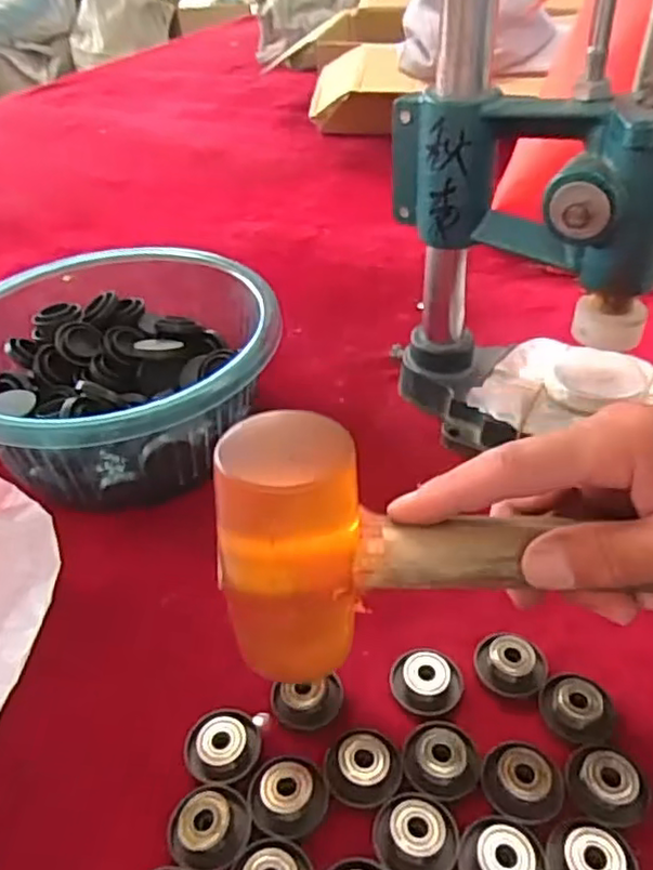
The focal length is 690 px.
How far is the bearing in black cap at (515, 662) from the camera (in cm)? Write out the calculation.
Edges: (474, 666), (548, 666)
Real size ≈ 3.5 cm
Size in the image = 548 − 474 = 74 px
Depth = focal length × real size ÷ size in the image = 690 × 3.5 ÷ 74 = 32.6 cm
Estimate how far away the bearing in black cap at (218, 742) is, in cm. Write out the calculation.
Edges: (183, 747), (262, 747)
Real size ≈ 3.5 cm
Size in the image = 262 − 183 = 79 px
Depth = focal length × real size ÷ size in the image = 690 × 3.5 ÷ 79 = 30.6 cm
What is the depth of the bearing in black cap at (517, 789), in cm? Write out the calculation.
Edges: (481, 783), (563, 783)
Real size ≈ 3.5 cm
Size in the image = 563 − 481 = 82 px
Depth = focal length × real size ÷ size in the image = 690 × 3.5 ÷ 82 = 29.5 cm
